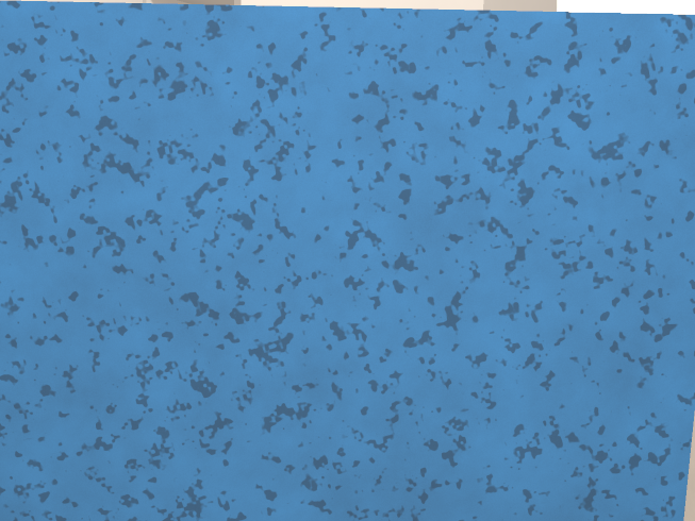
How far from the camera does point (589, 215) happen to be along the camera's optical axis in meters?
0.475

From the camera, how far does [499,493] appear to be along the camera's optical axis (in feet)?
1.639

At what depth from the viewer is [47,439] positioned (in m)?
0.493

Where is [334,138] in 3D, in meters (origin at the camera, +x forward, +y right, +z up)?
(0.468, -0.008, 0.080)

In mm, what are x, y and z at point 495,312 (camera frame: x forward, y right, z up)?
(483, 100, -35)

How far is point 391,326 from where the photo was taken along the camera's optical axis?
0.484 metres

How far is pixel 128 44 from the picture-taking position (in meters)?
0.460

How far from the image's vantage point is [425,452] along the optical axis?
495 millimetres

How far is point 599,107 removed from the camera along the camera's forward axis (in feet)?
1.530

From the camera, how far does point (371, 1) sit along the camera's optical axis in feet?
1.811

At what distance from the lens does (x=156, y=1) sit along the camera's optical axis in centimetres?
86.2
